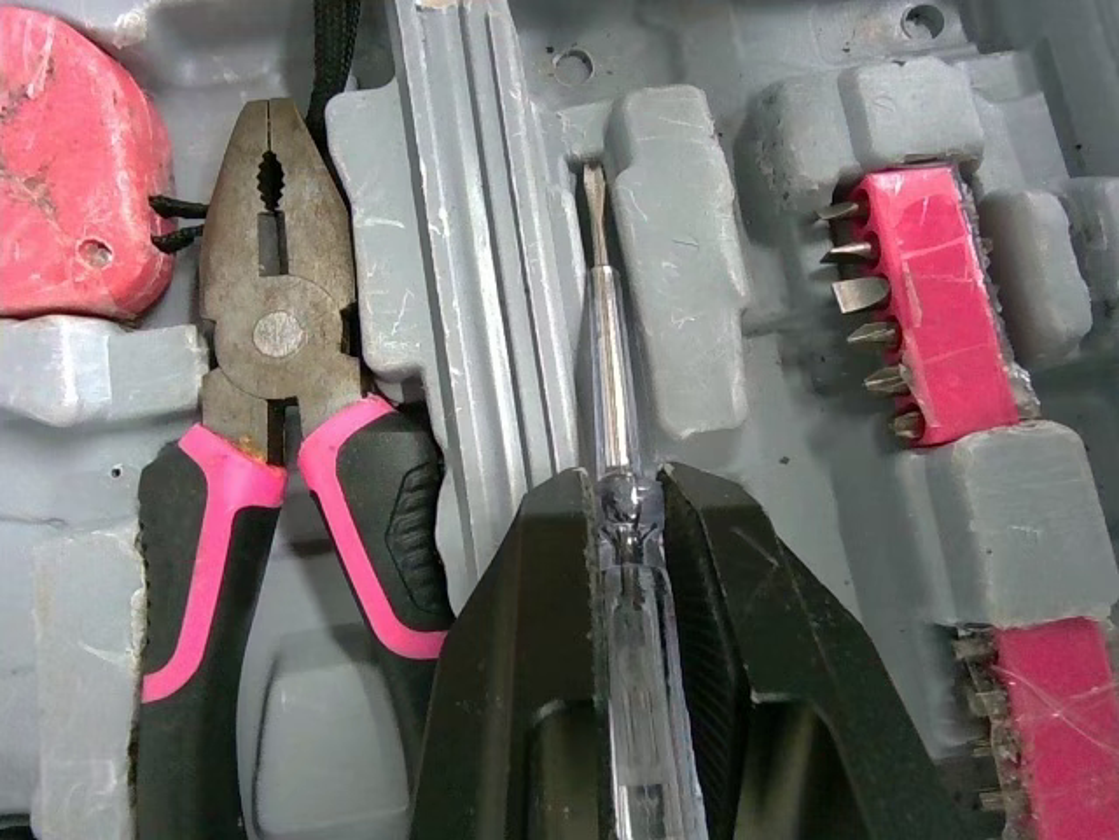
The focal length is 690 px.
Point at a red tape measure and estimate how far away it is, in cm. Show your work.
Pixel: (70, 158)
Edge pixels: (90, 39), (90, 315)
Size in pixels = 315 − 39 = 276 px
True size ≈ 5.0 cm
Distance = focal length × true size / size in pixels = 690 × 5.0 / 276 = 12.5 cm
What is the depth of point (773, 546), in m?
0.08
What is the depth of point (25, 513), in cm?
12.3
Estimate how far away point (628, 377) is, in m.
0.11
